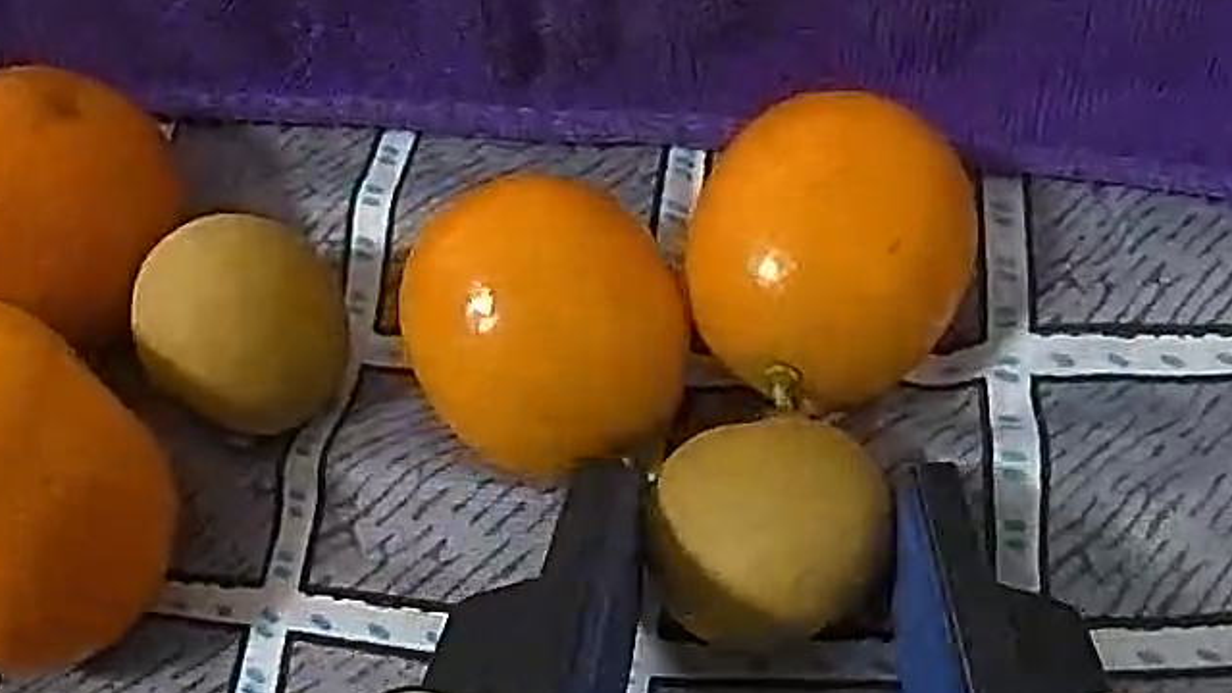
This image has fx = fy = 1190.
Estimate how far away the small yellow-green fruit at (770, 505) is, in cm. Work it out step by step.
True size ≈ 2.3 cm
Edges: (770, 412), (770, 643)
Apparent size = 643 - 412 = 231 px
Depth = focal length × true size / apparent size = 1190 × 2.3 / 231 = 11.8 cm
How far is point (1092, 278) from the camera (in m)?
0.143
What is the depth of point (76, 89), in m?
0.140
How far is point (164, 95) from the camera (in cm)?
16.3
